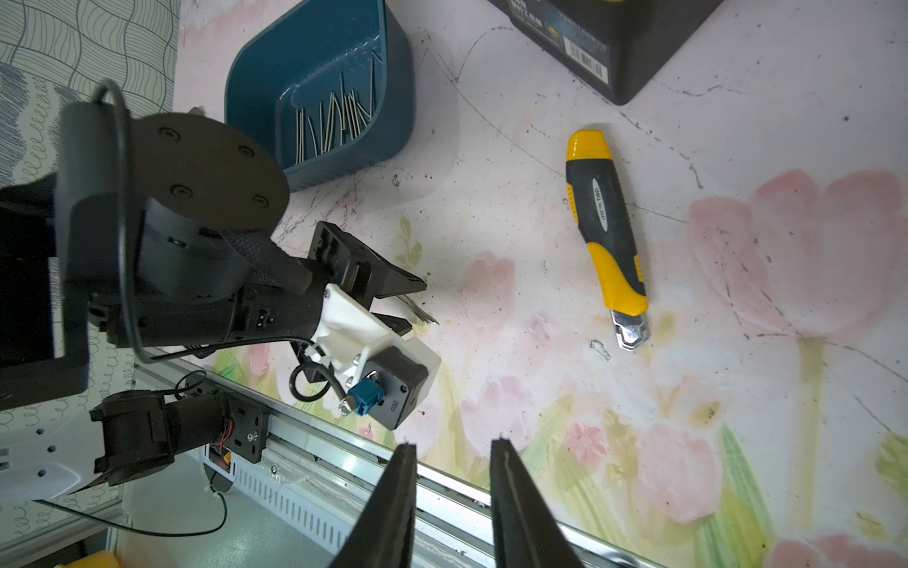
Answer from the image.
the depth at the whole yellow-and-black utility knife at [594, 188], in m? 0.236 m
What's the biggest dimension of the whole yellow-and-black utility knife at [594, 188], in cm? 15.7 cm
